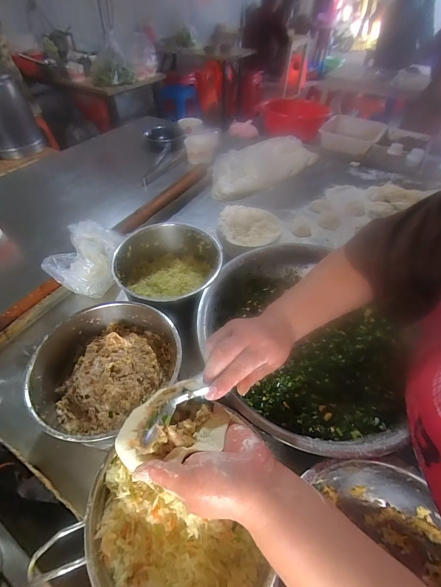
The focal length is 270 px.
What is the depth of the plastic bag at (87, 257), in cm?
61.7
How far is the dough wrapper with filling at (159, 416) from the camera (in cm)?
29.6
